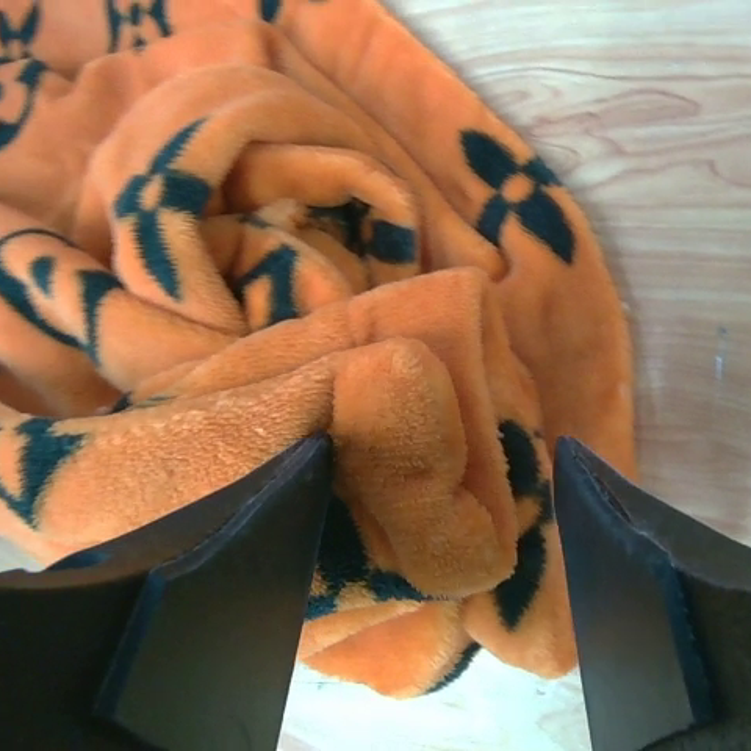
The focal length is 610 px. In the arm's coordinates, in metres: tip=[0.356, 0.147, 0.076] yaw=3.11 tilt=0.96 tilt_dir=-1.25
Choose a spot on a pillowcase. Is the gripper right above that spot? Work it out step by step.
Pillowcase: at (283, 235)
Going straight down, the gripper lands at: (440, 451)
Offset right in the picture ~ -0.051 m
Offset up in the picture ~ 0.058 m
Picture right, in the arm's axes = (cos(yaw), sin(yaw)) = (cos(3.11), sin(3.11)) = (-1.000, 0.032)
Picture up, in the arm's axes = (-sin(yaw), cos(yaw)) = (-0.032, -1.000)
Move = offset right * picture right + offset up * picture up = -0.051 * (-1.000, 0.032) + 0.058 * (-0.032, -1.000) = (0.049, -0.060) m
New position = tip + move = (0.356, 0.147) + (0.049, -0.060) = (0.405, 0.087) m
Distance to move = sqrt(0.049**2 + (-0.060)**2) = 0.077 m
Lined up (within 0.02 m)? 0.077 >= 0.02, so no
